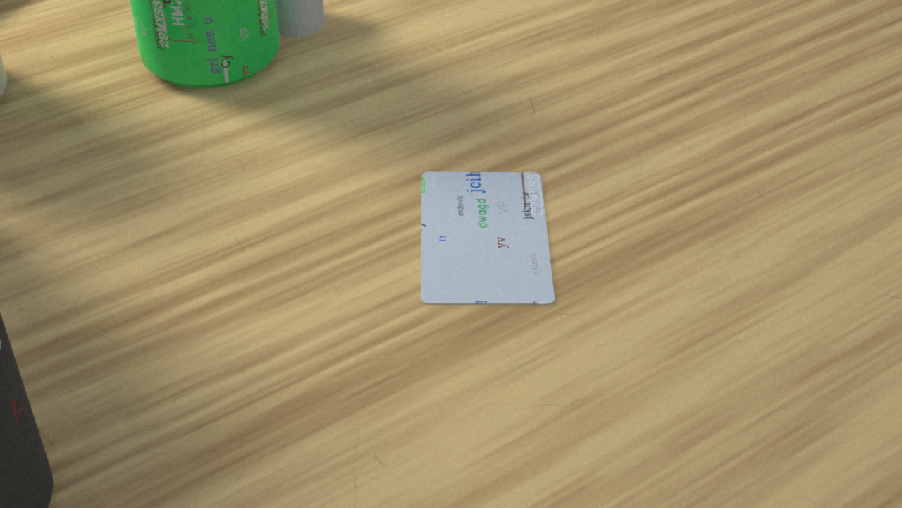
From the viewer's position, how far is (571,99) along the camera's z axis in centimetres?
58.9

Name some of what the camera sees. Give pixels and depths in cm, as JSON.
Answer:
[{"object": "card", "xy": [484, 239], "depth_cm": 50.7}]

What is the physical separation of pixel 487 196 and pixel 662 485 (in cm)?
16.7

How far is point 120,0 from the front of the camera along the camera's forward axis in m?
0.654

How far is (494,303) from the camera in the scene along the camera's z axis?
47.8 centimetres

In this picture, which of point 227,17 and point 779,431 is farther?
point 227,17

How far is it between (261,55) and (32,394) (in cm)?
22.0

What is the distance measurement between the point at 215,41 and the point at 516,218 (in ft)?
0.564

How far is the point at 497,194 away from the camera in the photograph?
1.741 ft

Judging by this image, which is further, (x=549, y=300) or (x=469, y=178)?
(x=469, y=178)

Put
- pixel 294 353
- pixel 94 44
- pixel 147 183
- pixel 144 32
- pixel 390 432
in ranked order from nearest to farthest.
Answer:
pixel 390 432 < pixel 294 353 < pixel 147 183 < pixel 144 32 < pixel 94 44

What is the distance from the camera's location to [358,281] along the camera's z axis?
488mm

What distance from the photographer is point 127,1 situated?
653 mm

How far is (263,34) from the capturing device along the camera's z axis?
58.5 cm

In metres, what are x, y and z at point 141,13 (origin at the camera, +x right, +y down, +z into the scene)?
(-0.147, -0.115, 0.568)

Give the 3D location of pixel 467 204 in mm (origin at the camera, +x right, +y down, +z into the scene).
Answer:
(7, -22, 525)

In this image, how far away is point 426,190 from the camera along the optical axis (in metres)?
0.532
